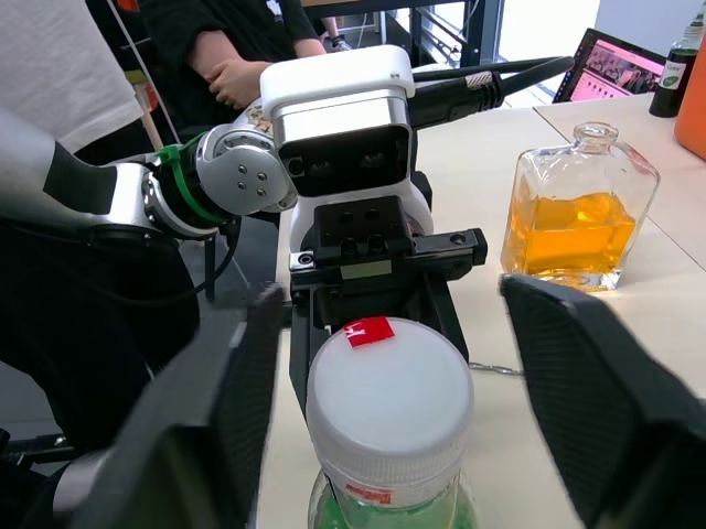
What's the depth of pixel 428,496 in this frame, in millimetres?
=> About 103 millimetres
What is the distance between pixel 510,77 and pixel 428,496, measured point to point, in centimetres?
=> About 12.9 centimetres
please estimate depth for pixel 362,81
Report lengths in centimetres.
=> About 12.0 centimetres
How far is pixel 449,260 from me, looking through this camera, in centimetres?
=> About 16.3 centimetres
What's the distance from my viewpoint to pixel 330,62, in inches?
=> About 4.9 inches
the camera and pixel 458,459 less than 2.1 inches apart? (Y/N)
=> N
